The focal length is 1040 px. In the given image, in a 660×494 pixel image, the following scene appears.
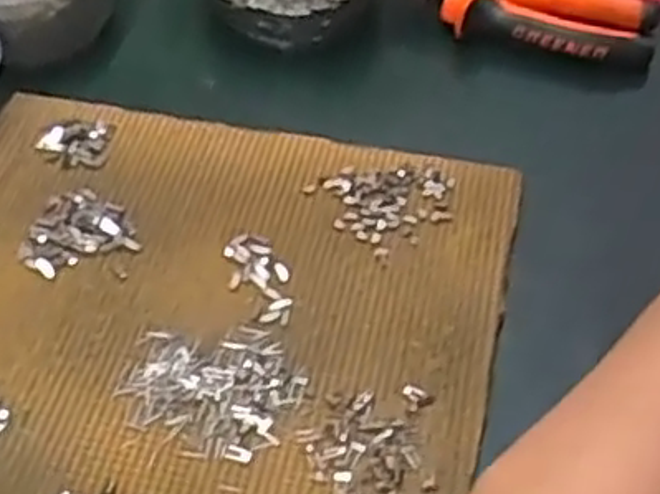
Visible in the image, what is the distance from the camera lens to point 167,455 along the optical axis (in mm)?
403

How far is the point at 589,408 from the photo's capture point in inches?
12.11

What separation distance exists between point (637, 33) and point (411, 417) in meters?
0.295

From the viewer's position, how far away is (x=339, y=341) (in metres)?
0.441

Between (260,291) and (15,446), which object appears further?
(260,291)

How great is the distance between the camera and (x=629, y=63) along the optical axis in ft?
1.910

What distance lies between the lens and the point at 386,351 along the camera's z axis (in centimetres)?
43.6

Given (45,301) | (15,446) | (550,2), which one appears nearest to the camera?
(15,446)

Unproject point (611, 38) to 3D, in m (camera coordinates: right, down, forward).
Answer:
(0.155, -0.114, 0.571)

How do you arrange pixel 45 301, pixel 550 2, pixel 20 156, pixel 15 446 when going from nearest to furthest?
1. pixel 15 446
2. pixel 45 301
3. pixel 20 156
4. pixel 550 2

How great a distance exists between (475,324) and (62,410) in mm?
177

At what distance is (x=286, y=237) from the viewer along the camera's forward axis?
48.3cm

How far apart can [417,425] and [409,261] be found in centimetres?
9.0

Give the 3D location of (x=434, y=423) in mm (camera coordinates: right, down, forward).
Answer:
(42, 71, 413)

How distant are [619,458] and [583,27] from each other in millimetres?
349

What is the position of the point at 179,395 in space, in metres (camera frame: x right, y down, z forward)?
(-0.061, 0.061, 0.422)

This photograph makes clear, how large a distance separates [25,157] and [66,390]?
150 millimetres

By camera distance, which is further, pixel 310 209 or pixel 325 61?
pixel 325 61

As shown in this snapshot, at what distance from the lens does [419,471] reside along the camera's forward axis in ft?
1.303

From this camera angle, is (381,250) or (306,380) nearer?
(306,380)

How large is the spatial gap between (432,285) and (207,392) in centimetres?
11.2

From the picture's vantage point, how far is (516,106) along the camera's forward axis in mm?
613

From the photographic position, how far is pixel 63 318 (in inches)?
17.74
